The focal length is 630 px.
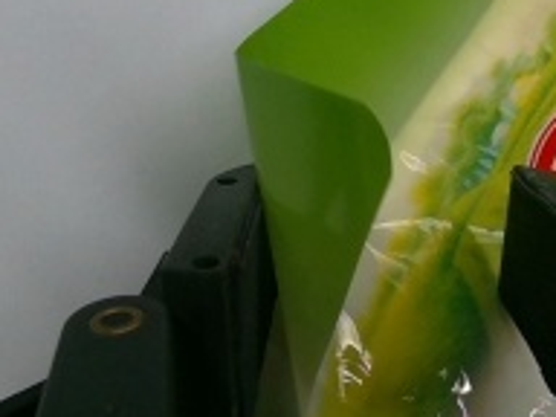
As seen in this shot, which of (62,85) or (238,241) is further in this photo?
(62,85)

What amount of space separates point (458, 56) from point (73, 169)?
77 mm

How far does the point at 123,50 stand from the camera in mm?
130

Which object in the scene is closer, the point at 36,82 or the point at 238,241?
the point at 238,241

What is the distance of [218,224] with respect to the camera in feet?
0.283

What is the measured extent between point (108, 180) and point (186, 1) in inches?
1.79

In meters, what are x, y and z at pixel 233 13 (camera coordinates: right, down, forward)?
(-0.010, -0.044, 0.140)

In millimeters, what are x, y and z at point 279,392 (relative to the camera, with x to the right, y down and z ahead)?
(1, 32, 111)

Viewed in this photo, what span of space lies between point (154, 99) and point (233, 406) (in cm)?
7.0

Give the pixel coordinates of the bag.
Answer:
(346, 137)

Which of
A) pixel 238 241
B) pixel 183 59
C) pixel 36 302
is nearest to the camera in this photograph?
pixel 238 241

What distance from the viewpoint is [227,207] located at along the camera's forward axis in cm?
9.1

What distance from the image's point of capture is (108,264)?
115 mm

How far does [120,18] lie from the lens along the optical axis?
133 millimetres

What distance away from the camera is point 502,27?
0.133m

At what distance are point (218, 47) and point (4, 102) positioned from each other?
0.143 feet

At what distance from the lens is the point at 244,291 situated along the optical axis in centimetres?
8.1

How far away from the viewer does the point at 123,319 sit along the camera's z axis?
0.074m
